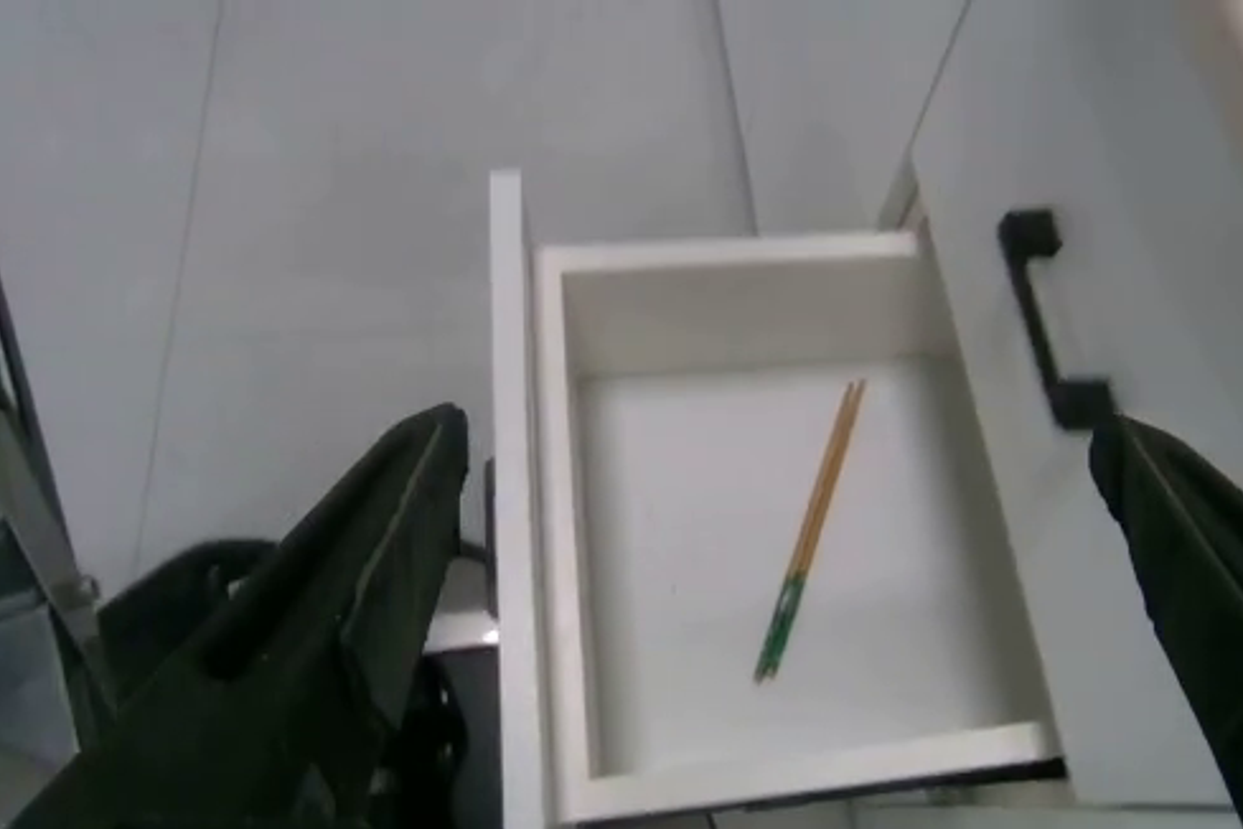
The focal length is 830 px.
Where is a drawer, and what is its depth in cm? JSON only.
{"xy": [674, 634], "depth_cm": 54.7}
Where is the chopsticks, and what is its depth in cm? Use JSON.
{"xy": [809, 520], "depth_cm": 58.1}
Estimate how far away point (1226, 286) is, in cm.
24.4
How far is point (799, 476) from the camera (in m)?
0.59
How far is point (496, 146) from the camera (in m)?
1.16
